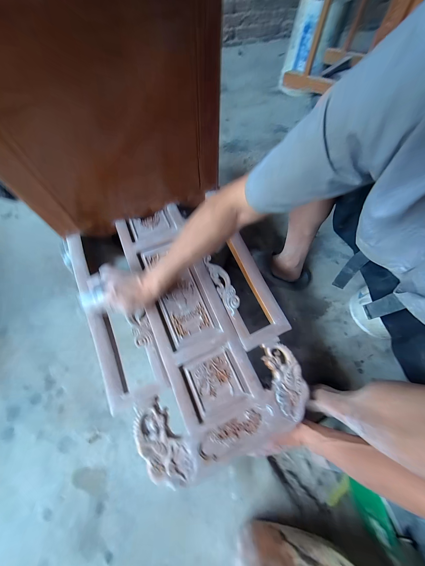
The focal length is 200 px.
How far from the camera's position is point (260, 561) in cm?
31.6

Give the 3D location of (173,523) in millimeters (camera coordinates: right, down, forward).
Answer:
(-83, 515, 420)

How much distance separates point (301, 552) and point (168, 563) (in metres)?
0.28

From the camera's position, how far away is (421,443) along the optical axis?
193 mm

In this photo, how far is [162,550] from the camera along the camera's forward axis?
407mm

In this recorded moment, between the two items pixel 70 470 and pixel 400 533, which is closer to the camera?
pixel 400 533

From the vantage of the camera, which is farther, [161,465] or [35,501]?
[35,501]

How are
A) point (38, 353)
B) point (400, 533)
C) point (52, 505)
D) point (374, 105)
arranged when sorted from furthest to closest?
point (38, 353)
point (52, 505)
point (400, 533)
point (374, 105)

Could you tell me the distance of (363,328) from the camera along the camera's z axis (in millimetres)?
601

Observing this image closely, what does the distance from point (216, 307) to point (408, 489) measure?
38.8 cm

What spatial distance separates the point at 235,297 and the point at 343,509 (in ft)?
1.71

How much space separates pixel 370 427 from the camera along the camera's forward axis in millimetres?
268

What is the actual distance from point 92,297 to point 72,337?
0.827ft

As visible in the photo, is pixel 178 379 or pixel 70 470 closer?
pixel 178 379

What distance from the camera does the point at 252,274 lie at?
50.7cm

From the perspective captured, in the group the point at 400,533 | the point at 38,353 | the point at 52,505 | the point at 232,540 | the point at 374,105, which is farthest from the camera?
the point at 38,353

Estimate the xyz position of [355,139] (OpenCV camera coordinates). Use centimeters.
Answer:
(12.5, -12.5, 17.1)

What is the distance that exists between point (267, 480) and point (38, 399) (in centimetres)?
61.9

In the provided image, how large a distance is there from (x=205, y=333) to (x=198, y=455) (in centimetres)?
22.3

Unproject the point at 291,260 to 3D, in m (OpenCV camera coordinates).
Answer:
(0.232, -0.065, 0.577)

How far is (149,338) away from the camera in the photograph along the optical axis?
1.453ft

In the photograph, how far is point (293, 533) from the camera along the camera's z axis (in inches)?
14.95

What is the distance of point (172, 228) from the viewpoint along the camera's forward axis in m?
0.53
